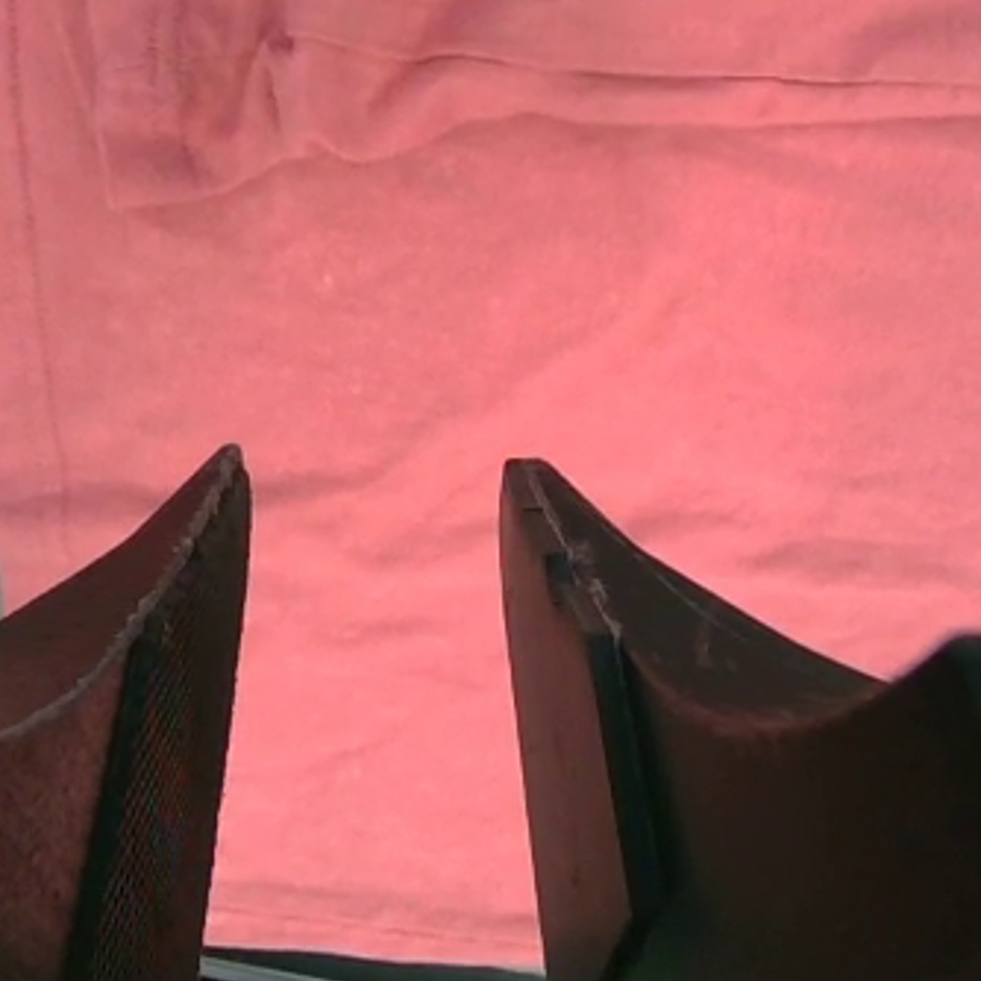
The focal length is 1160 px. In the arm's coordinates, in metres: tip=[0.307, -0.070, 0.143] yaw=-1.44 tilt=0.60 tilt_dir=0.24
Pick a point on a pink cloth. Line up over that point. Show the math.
Pink cloth: at (911, 283)
Where the gripper would land: (426, 264)
Offset right in the picture: about 0.113 m
Offset up in the picture: about -0.002 m
Picture right, in the arm's axes = (cos(yaw), sin(yaw)) = (cos(-1.44), sin(-1.44)) = (0.130, -0.991)
Picture up, in the arm's axes = (-sin(yaw), cos(yaw)) = (0.991, 0.130)
Move = offset right * picture right + offset up * picture up = 0.113 * (0.130, -0.991) + (-0.002) * (0.991, 0.130) = (0.013, -0.112) m
Target = tip + move = (0.307, -0.070) + (0.013, -0.112) = (0.320, -0.182) m
Distance to move = sqrt(0.013^2 + (-0.112)^2) = 0.113 m
Lined up already (within 0.02 m)? 0.113 >= 0.02, so no
